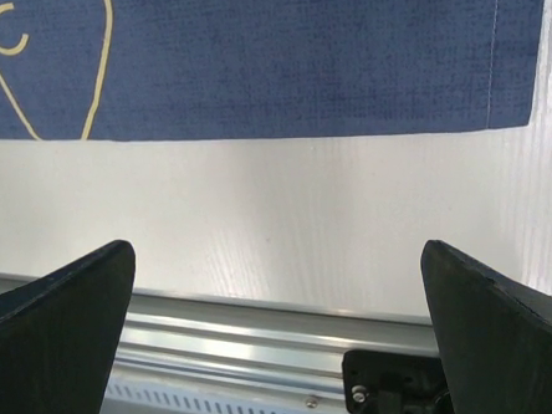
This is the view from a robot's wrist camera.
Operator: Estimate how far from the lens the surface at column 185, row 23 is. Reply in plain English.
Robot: The camera sees the surface at column 185, row 23 at a depth of 266 mm.
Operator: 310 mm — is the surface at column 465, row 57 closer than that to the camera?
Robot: Yes
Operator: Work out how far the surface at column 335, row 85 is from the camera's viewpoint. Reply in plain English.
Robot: From the look of it, the surface at column 335, row 85 is 262 mm from the camera.
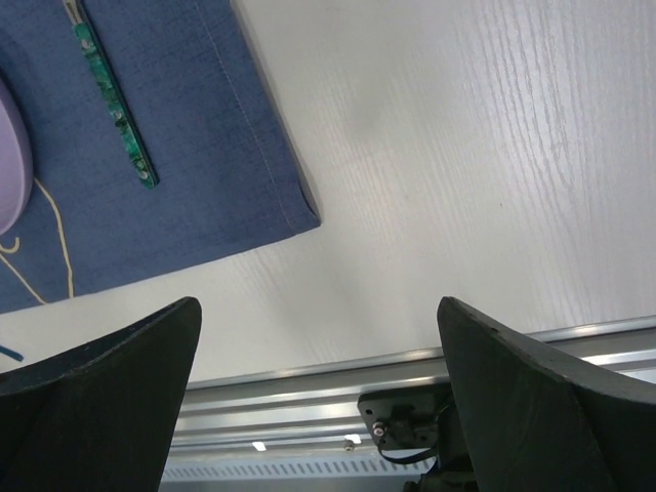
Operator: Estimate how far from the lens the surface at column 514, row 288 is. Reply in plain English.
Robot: The camera sees the surface at column 514, row 288 at a depth of 292 mm.
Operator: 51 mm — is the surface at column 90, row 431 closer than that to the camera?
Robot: No
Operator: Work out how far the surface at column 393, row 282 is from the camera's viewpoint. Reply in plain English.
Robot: From the look of it, the surface at column 393, row 282 is 312 mm from the camera.
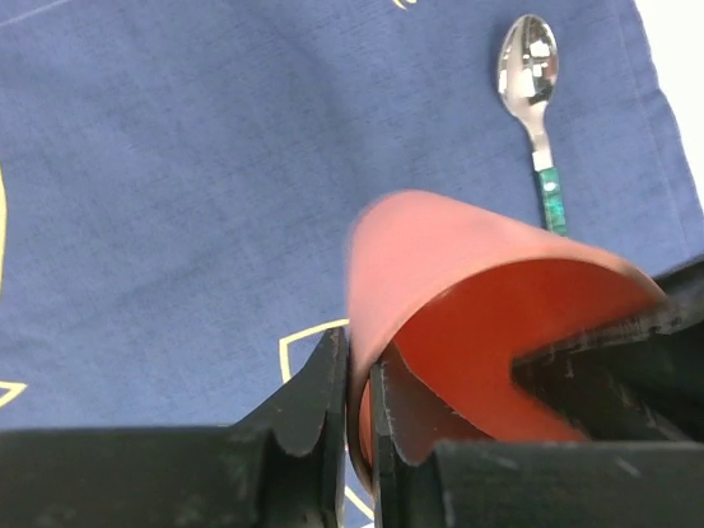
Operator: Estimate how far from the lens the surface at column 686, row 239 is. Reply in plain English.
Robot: The camera sees the surface at column 686, row 239 at a depth of 365 mm.
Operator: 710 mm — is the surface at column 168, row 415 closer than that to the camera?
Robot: Yes
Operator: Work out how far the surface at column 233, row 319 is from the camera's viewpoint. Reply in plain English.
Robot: From the look of it, the surface at column 233, row 319 is 334 mm from the camera.
